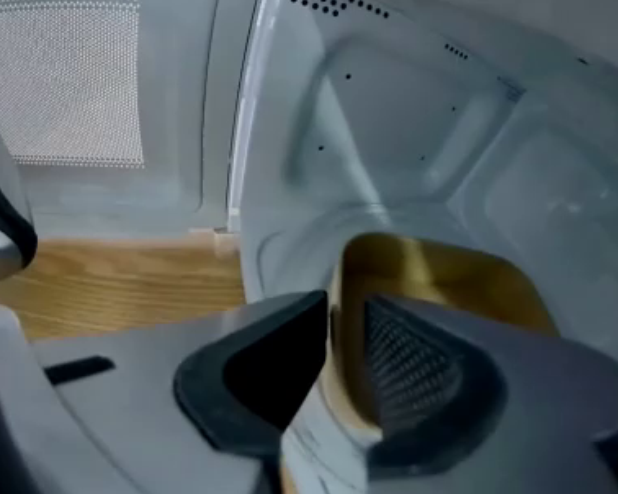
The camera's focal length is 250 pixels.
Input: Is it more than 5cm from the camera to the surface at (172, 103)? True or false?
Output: true
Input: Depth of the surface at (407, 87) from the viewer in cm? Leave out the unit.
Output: 13.8
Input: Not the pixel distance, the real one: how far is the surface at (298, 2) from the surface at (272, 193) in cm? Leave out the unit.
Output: 12.9
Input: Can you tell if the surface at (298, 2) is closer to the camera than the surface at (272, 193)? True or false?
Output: true
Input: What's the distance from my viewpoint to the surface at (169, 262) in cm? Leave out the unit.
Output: 21.8
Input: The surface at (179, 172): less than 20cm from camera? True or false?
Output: true
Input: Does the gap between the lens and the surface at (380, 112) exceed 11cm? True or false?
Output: true
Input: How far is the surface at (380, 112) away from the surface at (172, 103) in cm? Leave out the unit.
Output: 13.8
